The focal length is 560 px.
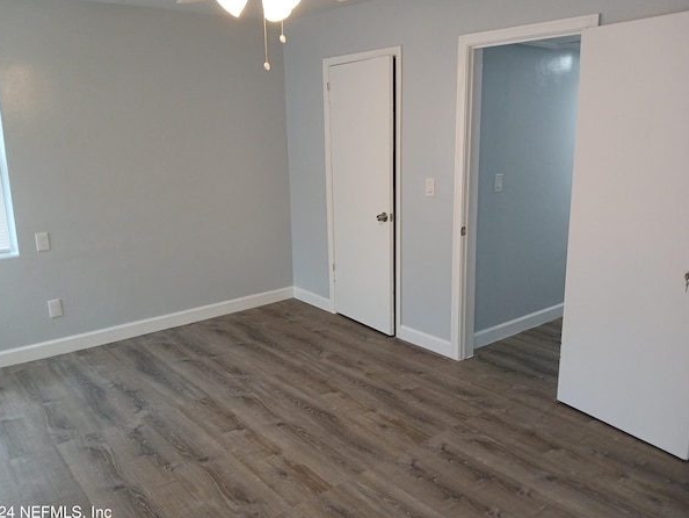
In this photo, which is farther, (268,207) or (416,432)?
(268,207)

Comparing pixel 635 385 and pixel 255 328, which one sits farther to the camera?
pixel 255 328

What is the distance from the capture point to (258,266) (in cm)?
521

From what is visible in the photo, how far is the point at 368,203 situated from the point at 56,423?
259 cm

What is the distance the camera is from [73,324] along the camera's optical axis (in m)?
4.25

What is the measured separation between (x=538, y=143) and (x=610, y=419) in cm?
213

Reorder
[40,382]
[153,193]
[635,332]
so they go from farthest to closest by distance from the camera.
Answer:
[153,193]
[40,382]
[635,332]

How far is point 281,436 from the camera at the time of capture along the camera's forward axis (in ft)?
10.00

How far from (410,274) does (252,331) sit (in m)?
1.40

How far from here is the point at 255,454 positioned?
2874 millimetres

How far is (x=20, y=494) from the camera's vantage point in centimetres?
259

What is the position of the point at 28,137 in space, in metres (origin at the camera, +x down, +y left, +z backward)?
(-0.83, 2.16, -3.84)

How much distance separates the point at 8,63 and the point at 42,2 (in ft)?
1.53

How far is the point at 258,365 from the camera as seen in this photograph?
396cm

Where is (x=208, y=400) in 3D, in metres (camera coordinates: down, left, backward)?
(0.87, 0.84, -3.47)

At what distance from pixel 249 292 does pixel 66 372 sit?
1.74m

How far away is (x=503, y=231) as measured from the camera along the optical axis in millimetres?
4200

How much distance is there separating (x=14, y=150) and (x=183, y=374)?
1895 millimetres

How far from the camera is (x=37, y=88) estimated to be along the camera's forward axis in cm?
384

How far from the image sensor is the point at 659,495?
98.4 inches

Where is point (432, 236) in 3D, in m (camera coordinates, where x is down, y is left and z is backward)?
(-0.16, -0.61, -3.96)

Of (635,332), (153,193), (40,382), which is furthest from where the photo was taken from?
(153,193)

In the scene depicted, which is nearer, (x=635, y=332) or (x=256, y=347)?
(x=635, y=332)
